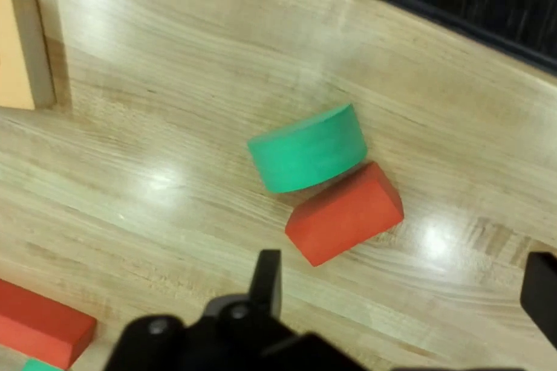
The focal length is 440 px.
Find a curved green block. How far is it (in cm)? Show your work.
Pixel: (312, 151)
Opposite edges: (258, 170), (362, 133)
Size in pixels = √((362 - 258)² + (170 - 133)²) = 110 px
Real size ≈ 7.7 cm
Distance = focal length · real size / size in pixels = 440 · 7.7 / 110 = 30.8 cm
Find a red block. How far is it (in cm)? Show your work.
Pixel: (348, 218)
Opposite edges: (327, 187), (359, 243)
Size in pixels = √((359 - 327)² + (243 - 187)²) = 64 px
Real size ≈ 4.8 cm
Distance = focal length · real size / size in pixels = 440 · 4.8 / 64 = 33.0 cm
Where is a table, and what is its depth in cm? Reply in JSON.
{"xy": [188, 241], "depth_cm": 37.0}
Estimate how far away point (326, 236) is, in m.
0.312
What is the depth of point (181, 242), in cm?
37.1
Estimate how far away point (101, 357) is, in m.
0.443
